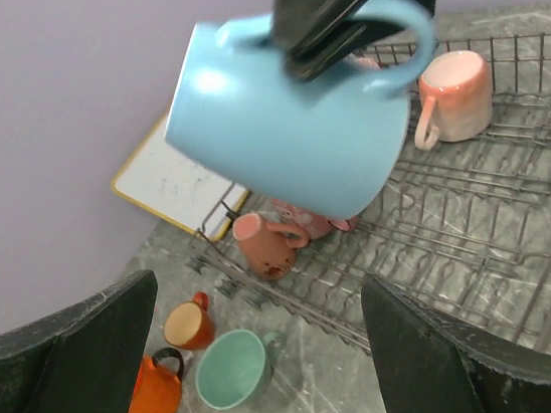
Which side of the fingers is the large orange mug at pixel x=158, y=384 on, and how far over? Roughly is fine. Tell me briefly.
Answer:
From here, 0.13 m left.
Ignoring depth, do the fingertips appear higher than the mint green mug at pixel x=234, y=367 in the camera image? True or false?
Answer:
True.
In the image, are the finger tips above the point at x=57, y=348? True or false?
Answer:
True.
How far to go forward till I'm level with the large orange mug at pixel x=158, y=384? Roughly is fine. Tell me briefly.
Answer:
Approx. 0.09 m.
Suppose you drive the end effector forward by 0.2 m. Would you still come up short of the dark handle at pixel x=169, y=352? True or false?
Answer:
false
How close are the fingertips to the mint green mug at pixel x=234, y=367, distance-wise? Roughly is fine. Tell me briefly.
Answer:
I'd put it at 0.39 m.
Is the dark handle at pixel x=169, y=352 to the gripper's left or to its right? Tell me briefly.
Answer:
I'm going with left.
